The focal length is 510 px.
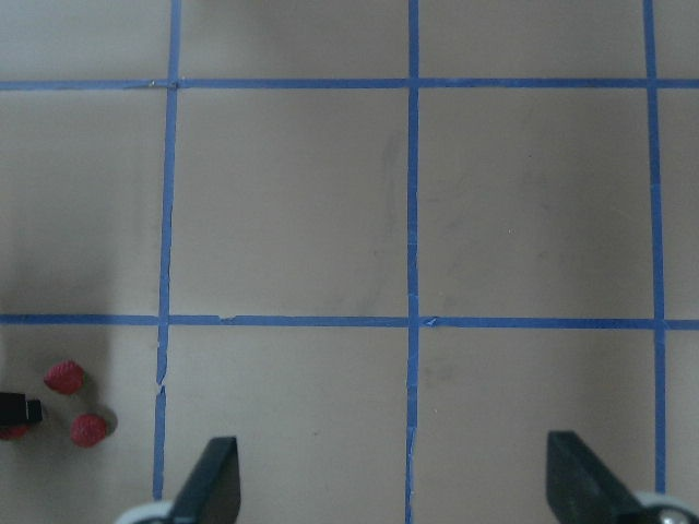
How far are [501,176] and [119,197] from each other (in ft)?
1.246

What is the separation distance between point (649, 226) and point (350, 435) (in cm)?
35.4

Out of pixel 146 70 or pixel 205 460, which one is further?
pixel 146 70

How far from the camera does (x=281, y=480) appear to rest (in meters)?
0.484

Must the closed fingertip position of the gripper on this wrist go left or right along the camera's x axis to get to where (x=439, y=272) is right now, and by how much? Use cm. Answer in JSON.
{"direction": "right", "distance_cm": 7.4}

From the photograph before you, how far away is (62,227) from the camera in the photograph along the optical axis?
19.89 inches

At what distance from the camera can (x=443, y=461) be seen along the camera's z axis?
1.583ft

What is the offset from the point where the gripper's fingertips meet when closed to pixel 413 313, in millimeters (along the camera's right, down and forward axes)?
(48, -9, 331)

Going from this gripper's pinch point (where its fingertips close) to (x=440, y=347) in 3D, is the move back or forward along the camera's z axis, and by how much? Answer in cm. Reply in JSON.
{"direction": "forward", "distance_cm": 32.9}

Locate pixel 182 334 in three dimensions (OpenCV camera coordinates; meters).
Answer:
(-0.164, 0.069, 0.495)

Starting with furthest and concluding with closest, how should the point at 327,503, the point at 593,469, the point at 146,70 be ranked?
1. the point at 146,70
2. the point at 327,503
3. the point at 593,469

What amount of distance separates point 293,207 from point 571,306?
287 millimetres

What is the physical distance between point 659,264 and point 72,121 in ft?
1.963

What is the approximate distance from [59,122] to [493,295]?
467 mm

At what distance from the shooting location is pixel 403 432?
48.5cm

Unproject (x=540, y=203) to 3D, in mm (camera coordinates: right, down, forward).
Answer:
(185, -59, 496)

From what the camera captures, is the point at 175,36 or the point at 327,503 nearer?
the point at 327,503

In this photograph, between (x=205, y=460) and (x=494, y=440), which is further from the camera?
(x=494, y=440)

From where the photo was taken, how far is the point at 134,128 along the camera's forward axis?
510mm

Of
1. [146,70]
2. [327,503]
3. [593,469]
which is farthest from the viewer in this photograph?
[146,70]

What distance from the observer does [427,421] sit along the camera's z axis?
48.5cm

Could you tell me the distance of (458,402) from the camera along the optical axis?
0.486 meters

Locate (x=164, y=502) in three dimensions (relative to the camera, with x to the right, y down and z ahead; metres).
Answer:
(-0.178, 0.229, 0.484)

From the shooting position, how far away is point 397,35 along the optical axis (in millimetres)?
510

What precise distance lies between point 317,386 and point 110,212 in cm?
26.8

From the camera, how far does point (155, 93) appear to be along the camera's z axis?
512 mm

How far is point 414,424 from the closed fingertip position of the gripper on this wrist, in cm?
34.2
